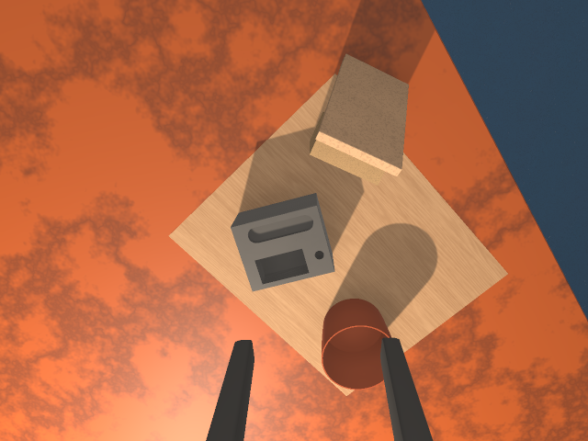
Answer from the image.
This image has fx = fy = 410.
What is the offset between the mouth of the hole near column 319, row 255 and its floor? 0.5 in.
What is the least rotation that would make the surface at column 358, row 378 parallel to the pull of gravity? 2 degrees.
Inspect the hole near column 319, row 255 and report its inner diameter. 0.5 in.
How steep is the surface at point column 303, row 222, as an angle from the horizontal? 0 degrees.
